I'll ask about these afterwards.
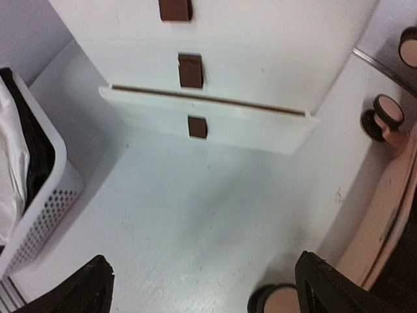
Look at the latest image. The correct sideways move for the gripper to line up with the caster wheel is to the right.
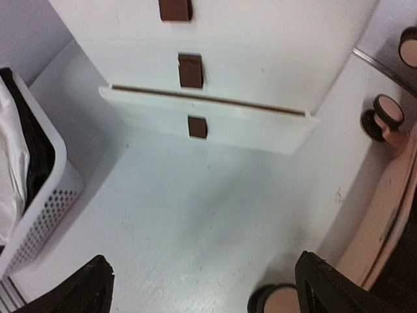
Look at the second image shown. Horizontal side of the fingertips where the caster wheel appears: right
